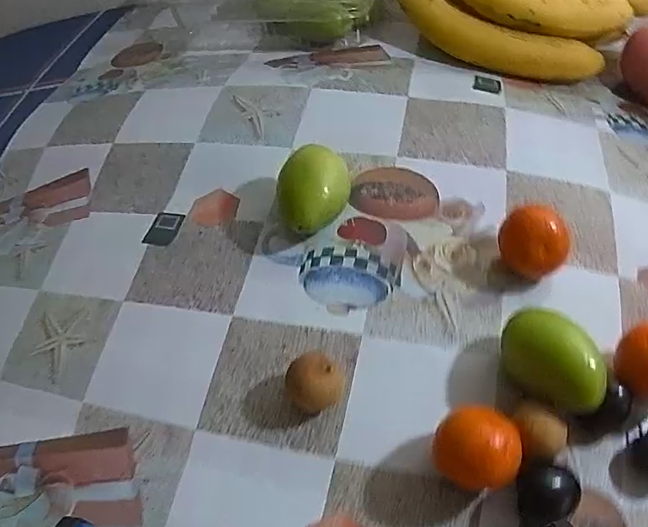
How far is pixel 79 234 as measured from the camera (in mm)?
309

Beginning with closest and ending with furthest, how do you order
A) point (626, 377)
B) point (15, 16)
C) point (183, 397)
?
1. point (626, 377)
2. point (183, 397)
3. point (15, 16)

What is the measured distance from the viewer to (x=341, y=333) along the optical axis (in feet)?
0.816

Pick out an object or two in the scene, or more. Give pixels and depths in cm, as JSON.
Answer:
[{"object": "green mango", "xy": [553, 360], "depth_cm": 19.3}, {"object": "table", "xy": [168, 367], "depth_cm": 24.7}]

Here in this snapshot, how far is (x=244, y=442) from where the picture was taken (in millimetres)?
220

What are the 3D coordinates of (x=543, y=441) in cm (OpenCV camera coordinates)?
(9.0, 6.9, 18.7)

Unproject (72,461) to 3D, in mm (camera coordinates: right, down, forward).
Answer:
(-125, 93, 220)

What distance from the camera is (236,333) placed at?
254 mm

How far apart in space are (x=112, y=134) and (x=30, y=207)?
0.265 feet

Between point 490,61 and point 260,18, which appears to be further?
point 260,18

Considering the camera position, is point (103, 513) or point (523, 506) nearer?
point (523, 506)

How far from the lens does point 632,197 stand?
282mm

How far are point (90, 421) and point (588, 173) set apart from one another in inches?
12.67

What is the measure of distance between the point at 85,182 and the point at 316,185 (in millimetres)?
179

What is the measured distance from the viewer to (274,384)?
0.236 meters

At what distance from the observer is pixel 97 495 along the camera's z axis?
0.686 feet

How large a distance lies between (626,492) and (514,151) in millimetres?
210

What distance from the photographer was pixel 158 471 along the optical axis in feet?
0.704
